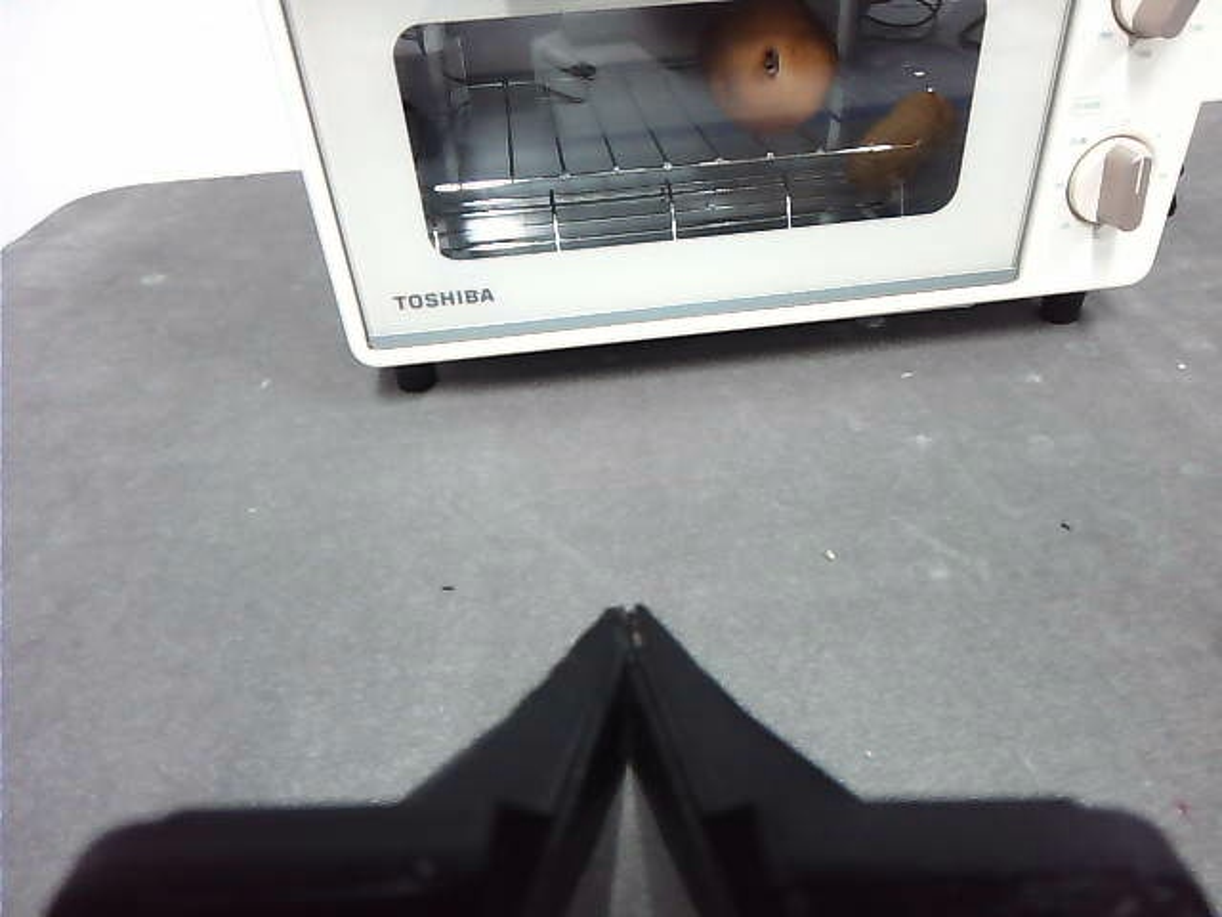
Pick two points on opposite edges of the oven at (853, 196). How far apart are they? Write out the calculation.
Real size: about 35.6 cm
Edges: (310, 196), (1175, 196)
Size in pixels = 1175 - 310 = 865 px
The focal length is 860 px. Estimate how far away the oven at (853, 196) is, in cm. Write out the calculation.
Depth = focal length * real size / size in pixels = 860 * 35.6 / 865 = 35.4 cm
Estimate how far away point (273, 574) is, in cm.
31.0
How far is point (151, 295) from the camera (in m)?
0.522
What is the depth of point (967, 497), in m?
0.322
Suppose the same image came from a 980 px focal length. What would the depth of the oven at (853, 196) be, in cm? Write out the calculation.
Depth = focal length * real size / size in pixels = 980 * 35.6 / 865 = 40.3 cm
